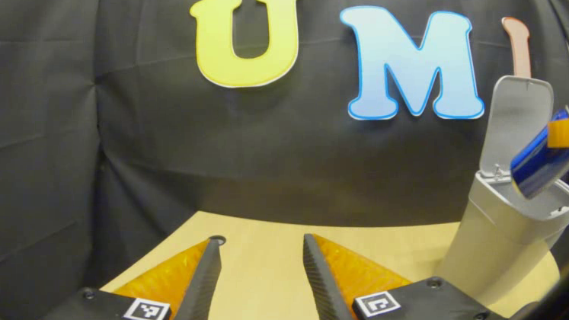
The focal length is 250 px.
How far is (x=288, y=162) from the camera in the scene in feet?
2.251

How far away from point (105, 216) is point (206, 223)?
0.489 metres

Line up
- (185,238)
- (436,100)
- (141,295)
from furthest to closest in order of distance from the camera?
(185,238) > (436,100) > (141,295)

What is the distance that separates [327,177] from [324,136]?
133mm

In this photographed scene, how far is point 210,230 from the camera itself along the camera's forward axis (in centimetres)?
77.8

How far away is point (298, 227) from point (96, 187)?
0.818 metres

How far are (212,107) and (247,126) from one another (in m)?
0.126

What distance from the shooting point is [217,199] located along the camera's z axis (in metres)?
0.786

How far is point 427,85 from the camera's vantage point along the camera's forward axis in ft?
1.755

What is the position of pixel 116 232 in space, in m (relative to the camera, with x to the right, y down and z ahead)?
(-0.749, 0.411, 0.882)

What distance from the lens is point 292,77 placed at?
0.611 m

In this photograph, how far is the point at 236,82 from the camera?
624mm

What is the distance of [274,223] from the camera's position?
826 mm

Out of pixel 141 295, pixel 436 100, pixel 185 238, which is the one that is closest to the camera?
pixel 141 295

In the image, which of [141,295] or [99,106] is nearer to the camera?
[141,295]

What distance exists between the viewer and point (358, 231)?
767mm

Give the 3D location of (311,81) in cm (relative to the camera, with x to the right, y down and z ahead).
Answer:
(7.6, -22.9, 60.6)

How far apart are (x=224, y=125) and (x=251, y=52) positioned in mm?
251

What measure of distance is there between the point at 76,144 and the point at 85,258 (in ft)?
1.810

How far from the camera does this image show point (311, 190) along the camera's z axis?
0.705 meters

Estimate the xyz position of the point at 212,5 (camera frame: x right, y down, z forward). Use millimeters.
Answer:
(-205, -520, 567)

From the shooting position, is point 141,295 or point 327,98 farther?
point 327,98

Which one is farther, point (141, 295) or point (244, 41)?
point (244, 41)
